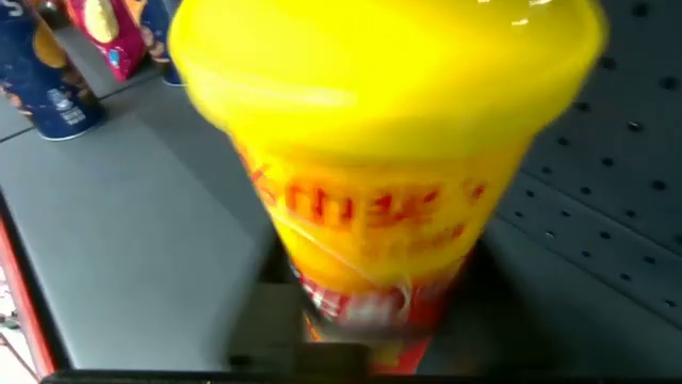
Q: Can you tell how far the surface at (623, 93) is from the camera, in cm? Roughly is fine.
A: 19 centimetres or so.
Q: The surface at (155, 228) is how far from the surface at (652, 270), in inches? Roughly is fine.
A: About 14 inches apart.
